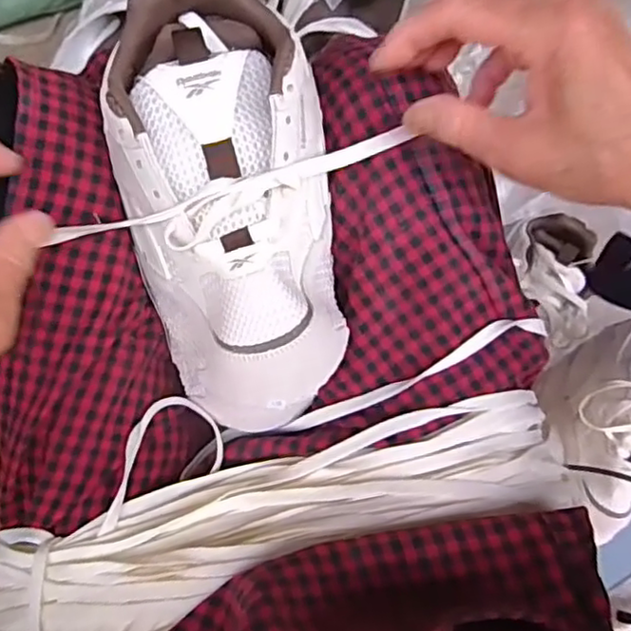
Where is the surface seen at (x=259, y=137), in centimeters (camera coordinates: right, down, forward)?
(-2.9, -8.9, 32.8)

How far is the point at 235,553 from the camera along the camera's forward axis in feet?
1.014

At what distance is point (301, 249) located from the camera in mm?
346

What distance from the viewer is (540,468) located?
1.200 feet

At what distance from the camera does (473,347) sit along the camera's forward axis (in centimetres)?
36.6

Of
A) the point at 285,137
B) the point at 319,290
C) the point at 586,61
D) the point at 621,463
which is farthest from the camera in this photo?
the point at 621,463

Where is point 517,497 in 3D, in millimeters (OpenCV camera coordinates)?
(105, 97, 346)

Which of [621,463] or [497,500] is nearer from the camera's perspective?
[497,500]

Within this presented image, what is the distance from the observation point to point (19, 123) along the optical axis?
12.74 inches

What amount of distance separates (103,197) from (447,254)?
0.622 ft

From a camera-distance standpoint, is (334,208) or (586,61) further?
(334,208)

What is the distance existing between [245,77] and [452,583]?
0.867ft

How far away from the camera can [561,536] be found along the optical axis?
1.006 feet

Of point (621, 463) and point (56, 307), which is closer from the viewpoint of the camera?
point (56, 307)

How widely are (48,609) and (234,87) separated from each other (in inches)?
11.19

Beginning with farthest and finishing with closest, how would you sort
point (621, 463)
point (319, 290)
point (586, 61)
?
point (621, 463) > point (319, 290) > point (586, 61)

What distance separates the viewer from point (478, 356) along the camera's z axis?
1.208ft

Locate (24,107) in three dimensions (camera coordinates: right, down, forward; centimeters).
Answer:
(-15.1, -10.7, 32.4)

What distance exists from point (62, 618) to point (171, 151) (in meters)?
0.247

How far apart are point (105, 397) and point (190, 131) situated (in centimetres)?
14.7

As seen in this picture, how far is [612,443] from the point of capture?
61.9 centimetres

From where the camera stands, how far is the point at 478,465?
352 millimetres

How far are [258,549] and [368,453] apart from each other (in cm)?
8.2
